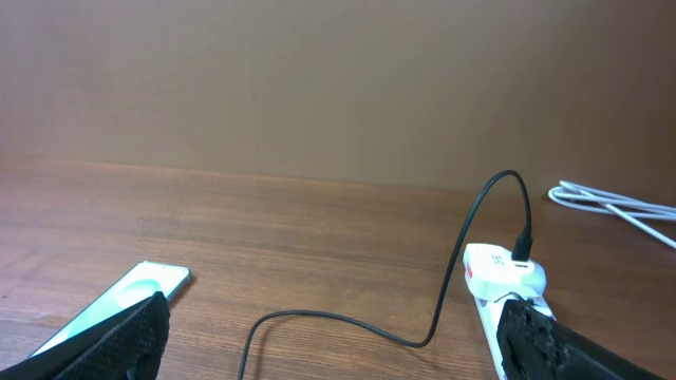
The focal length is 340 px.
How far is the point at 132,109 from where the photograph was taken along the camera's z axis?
2.093 ft

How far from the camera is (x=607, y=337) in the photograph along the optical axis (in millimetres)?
330

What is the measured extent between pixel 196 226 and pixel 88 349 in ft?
1.471

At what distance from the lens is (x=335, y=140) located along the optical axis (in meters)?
0.618

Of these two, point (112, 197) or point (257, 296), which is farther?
point (112, 197)

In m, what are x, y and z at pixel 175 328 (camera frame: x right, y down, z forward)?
(-0.150, 0.132, 0.322)

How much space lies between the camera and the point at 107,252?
16.67 inches

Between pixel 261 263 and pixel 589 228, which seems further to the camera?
pixel 589 228

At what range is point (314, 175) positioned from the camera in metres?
0.652

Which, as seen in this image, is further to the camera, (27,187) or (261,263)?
(27,187)

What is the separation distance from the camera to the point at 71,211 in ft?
1.682

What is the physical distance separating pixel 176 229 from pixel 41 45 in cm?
45.6

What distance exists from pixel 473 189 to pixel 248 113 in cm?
43.2

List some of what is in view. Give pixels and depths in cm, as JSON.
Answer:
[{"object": "plain tan wall", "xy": [318, 74], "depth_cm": 57.3}]

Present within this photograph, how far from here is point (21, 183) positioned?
0.594 metres

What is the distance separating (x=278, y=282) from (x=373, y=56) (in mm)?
381

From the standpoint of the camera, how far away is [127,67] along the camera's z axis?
1.985ft

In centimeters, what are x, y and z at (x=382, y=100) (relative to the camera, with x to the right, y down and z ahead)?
(8.2, -14.9, 57.8)
